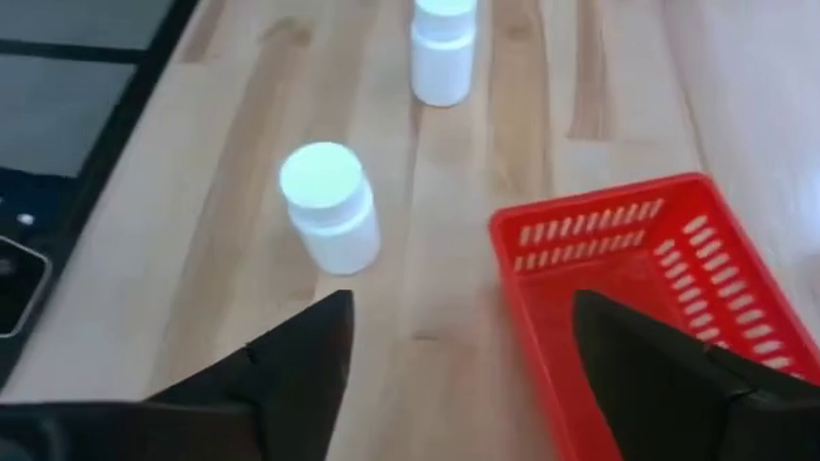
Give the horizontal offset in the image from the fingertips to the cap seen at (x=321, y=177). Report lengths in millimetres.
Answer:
58 mm to the left
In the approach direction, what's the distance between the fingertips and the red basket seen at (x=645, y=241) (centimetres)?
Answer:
13.4 cm
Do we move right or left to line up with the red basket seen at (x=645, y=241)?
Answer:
right
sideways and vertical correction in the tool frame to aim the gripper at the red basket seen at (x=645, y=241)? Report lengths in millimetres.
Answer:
108 mm to the right, then 32 mm down
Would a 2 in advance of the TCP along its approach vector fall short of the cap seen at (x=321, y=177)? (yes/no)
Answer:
yes
